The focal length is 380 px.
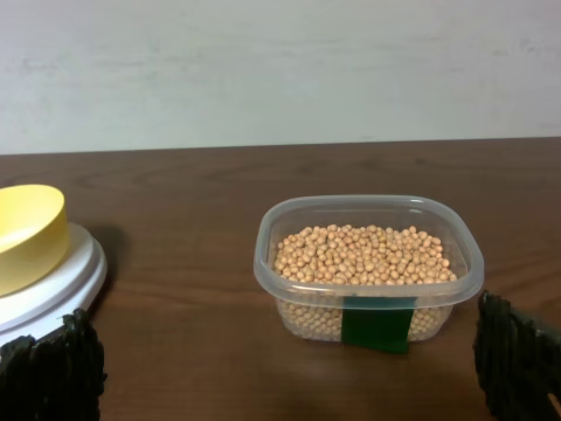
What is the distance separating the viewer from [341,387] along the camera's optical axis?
26.1 cm

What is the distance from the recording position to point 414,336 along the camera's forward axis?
10.82 inches

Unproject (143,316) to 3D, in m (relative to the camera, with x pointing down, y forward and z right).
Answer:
(0.091, 0.326, -0.119)

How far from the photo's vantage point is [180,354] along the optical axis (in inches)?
11.45

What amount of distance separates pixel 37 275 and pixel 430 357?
0.31 meters

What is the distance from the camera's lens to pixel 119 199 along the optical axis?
1.641 ft

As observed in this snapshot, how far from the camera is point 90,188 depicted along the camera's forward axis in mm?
531

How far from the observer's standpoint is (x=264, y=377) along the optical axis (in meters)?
0.27

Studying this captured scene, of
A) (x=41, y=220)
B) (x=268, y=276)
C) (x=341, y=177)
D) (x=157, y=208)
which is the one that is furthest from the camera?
(x=341, y=177)

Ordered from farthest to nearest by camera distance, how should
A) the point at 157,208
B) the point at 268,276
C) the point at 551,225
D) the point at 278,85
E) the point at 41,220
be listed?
the point at 278,85 > the point at 157,208 > the point at 551,225 > the point at 41,220 > the point at 268,276

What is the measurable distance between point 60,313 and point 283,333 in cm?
18.0

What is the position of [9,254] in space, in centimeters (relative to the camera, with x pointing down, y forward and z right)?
(3.2, 27.7, -20.0)

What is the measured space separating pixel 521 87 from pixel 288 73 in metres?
0.34

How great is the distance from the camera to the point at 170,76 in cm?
56.7

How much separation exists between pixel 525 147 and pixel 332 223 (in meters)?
0.41

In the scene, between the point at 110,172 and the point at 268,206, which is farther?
the point at 110,172

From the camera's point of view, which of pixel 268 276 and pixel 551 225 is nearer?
pixel 268 276

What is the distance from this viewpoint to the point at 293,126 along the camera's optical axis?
1.972ft

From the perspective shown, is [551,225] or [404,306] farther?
[551,225]

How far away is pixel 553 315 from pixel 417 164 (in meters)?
0.28

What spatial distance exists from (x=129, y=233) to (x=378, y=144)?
1.289 feet

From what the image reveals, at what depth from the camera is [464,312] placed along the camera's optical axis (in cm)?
31.0

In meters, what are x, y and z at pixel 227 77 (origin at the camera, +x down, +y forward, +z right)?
(-0.198, 0.565, -0.080)
